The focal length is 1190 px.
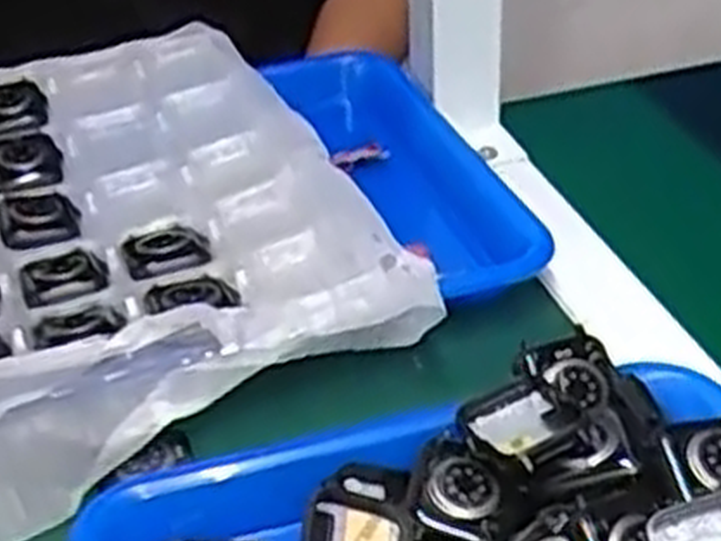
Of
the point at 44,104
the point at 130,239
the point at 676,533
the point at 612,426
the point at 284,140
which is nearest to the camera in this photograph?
the point at 676,533

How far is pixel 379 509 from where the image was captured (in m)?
0.400

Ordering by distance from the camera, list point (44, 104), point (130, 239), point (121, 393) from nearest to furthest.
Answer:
point (121, 393) < point (130, 239) < point (44, 104)

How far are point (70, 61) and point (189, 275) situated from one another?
0.715 feet

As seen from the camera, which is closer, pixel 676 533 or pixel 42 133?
pixel 676 533

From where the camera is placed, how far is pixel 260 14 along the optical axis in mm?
1119

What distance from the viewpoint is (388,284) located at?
480 millimetres

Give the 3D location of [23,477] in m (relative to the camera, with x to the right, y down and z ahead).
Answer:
(-0.129, 0.079, 0.446)

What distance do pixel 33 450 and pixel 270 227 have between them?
0.155 meters

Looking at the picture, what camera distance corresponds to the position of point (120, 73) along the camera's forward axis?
675 mm

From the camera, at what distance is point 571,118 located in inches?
29.31

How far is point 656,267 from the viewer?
2.950 feet

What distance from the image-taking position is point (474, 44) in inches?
25.07

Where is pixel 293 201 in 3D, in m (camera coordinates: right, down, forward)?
(-0.032, -0.032, 0.557)

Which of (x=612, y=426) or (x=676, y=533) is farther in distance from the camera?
(x=612, y=426)

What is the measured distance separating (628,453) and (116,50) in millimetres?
404

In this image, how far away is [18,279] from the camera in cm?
54.0

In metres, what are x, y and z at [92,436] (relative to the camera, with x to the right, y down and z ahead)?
(-0.104, 0.064, 0.454)

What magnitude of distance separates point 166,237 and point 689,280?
505 mm

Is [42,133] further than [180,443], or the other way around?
[42,133]

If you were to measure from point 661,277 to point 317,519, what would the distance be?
57.7cm

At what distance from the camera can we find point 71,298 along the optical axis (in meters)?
0.516

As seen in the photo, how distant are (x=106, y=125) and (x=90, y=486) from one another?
9.92 inches
